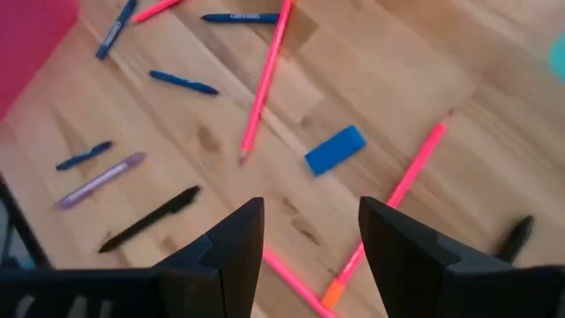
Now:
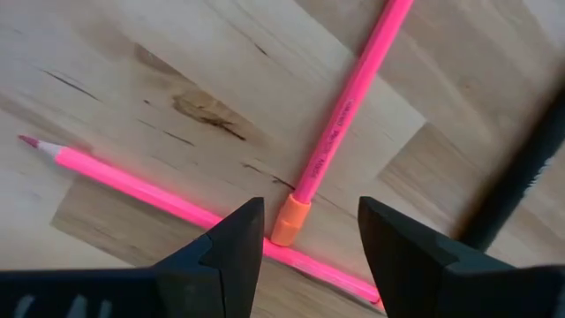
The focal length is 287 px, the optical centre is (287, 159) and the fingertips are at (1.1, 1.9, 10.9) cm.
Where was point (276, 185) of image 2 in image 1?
[329, 272]
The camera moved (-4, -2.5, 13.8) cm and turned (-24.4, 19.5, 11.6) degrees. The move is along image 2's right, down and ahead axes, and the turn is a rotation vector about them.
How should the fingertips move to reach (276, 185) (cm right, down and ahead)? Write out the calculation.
In image 1: (329, 272)
Lens distortion: small
With the camera's turn undone = (329, 272) rotated by (24.4, -19.5, -11.6) degrees = (238, 144)
Shift in y = 144 - 185 = -41 px
Pixels from centre = 144 - 159 = -15 px
Depth = (focal length × move down - pixels from centre × move ahead) / shift = (287 × (-2.5) - (-15) × 13.8) / (-41) = (-717.5 - (-207)) / (-41) = -510.5 / (-41) = 12.5 cm
Right of the camera = (x - centre x) × depth / focal length = (276 - 287) × 12.5 / 287 = -0.5 cm
Down from the camera = (y - centre y) × depth / focal length = (185 - 159) × 12.5 / 287 = 1.1 cm
From the fingertips = (right, down, depth) - fingertips = (-0.5, 1.1, 12.5) - (1.1, 1.9, 10.9) = (-1.6, -0.8, 1.6) cm
Would the fingertips close on that exact spot? no
